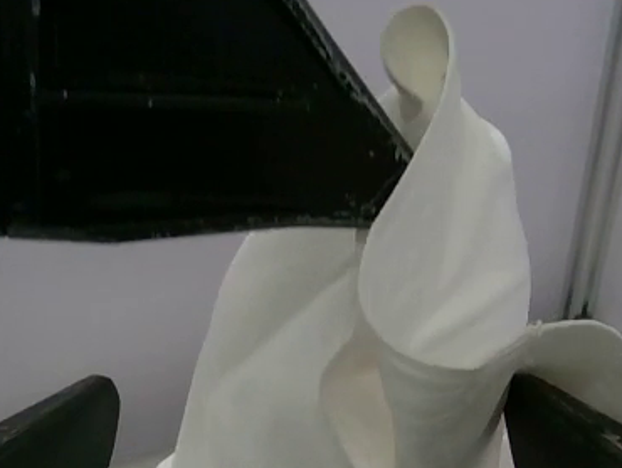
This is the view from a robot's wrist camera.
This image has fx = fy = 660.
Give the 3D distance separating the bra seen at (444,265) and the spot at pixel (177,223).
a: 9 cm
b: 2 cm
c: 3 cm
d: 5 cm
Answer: d
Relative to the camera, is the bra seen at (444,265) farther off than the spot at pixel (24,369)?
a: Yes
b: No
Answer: b
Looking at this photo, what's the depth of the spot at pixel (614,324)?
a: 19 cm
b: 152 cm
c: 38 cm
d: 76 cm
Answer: d
